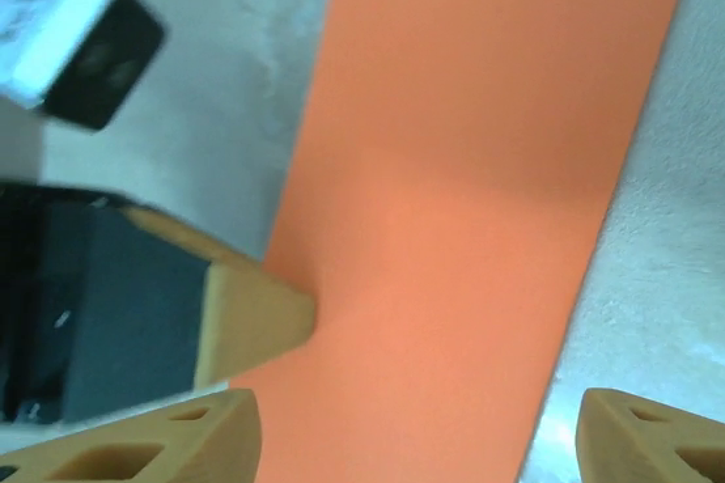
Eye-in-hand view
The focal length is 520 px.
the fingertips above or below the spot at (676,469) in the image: Above
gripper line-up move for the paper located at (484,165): Right by 1.9cm, then up by 2.1cm
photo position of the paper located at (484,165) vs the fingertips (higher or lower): Higher
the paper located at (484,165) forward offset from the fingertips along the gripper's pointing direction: 7.4cm
